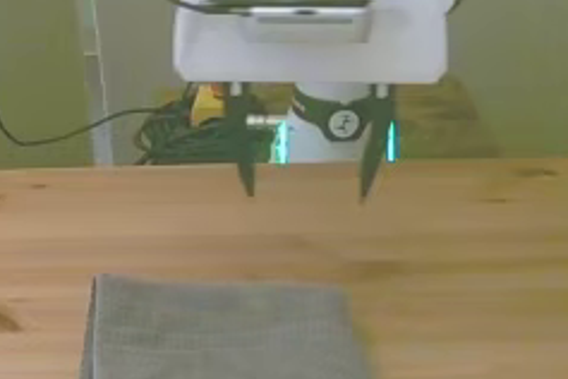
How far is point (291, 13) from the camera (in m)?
0.675
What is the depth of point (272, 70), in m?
0.691
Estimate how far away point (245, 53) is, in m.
0.689
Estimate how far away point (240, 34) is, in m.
0.684
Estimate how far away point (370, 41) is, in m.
0.673
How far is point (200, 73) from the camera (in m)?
0.701
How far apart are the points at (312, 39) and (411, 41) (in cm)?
6.9
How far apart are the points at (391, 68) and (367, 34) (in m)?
0.030
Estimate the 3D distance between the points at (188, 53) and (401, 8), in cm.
15.5
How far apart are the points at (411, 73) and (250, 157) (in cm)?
13.5
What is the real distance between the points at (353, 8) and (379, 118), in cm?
8.5
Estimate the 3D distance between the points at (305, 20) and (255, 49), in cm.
4.1
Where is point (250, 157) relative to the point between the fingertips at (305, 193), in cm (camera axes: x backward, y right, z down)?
1.7, -4.4, -2.7
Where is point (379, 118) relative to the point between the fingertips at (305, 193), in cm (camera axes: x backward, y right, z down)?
4.4, 5.0, -5.3
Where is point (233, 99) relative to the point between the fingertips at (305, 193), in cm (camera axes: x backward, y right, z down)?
3.4, -5.8, -6.9
